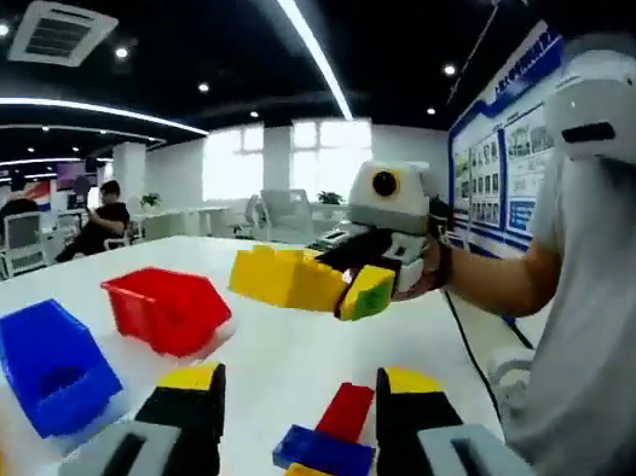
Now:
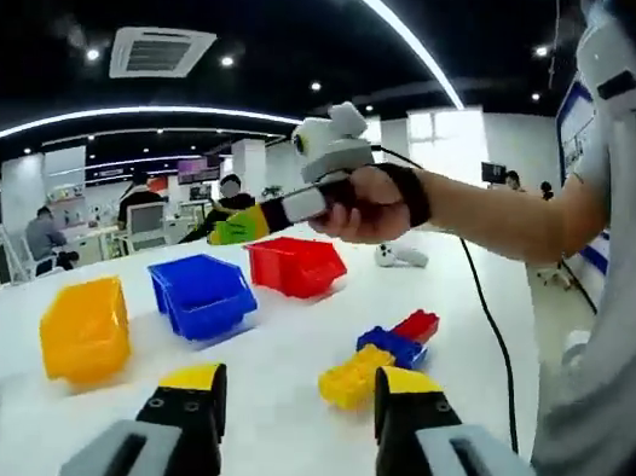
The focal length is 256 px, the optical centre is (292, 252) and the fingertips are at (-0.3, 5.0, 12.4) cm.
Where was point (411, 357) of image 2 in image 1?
[354, 471]
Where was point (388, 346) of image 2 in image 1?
[322, 459]
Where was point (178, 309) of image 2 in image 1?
[25, 398]
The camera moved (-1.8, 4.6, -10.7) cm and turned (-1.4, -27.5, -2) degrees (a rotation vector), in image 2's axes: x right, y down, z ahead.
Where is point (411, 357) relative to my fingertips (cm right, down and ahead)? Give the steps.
Same point in image 1: (354, 471)
Lens distortion: too large to triangulate
Depth by eye ≈ 19.6 cm
Right of the camera ≈ 10.6 cm
Down from the camera ≈ 9.3 cm
Offset = (right, down, depth) - fingertips = (10.6, 9.3, 19.6) - (-0.3, 5.0, 12.4) = (10.9, 4.3, 7.2) cm
If I closed now, would that point be between the fingertips? no
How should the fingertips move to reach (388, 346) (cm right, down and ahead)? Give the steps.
Same point in image 1: (322, 459)
Lens distortion: too large to triangulate
Depth by eye ≈ 21.4 cm
Right of the camera ≈ 8.9 cm
Down from the camera ≈ 8.7 cm
Offset = (right, down, depth) - fingertips = (8.9, 8.7, 21.4) - (-0.3, 5.0, 12.4) = (9.2, 3.7, 9.0) cm
If I closed now, would that point be between the fingertips? no
